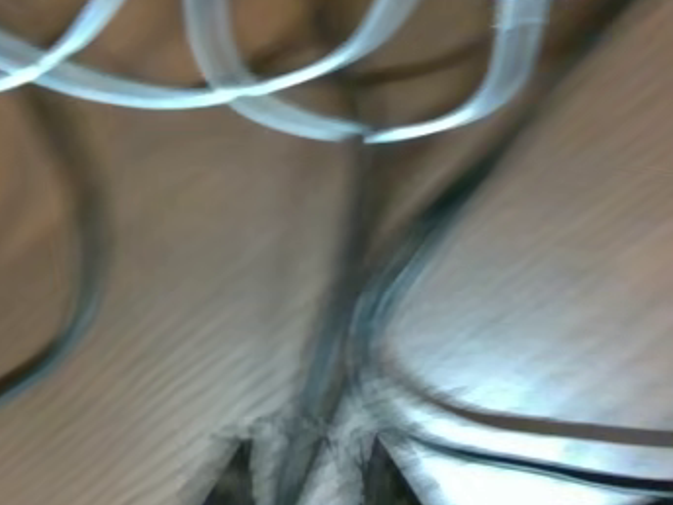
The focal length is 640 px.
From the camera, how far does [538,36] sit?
16.2 cm

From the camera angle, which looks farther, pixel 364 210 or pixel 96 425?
pixel 96 425

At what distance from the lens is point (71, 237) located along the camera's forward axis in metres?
0.185

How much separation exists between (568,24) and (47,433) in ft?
0.649

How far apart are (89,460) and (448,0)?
0.179 metres

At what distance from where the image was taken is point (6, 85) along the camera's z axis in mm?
172

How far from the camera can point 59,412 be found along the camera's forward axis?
0.203 metres

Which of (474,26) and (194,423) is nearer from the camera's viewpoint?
(474,26)

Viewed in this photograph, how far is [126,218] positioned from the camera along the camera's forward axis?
0.182 meters

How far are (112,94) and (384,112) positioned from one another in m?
0.074

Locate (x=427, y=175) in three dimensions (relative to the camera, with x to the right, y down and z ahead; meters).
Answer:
(0.024, -0.021, 0.173)

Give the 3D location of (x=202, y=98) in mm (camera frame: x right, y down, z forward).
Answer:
(-36, -42, 171)

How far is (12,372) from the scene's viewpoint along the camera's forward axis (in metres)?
0.199

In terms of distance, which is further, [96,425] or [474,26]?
[96,425]

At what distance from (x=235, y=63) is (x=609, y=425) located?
0.149 meters

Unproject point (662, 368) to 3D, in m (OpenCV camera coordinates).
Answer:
(0.092, 0.033, 0.185)

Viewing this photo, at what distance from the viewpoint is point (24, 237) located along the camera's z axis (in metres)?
0.186

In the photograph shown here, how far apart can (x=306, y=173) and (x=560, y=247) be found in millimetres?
72

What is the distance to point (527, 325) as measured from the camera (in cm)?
18.4

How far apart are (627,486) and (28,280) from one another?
19.3cm

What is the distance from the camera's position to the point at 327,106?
0.555 feet
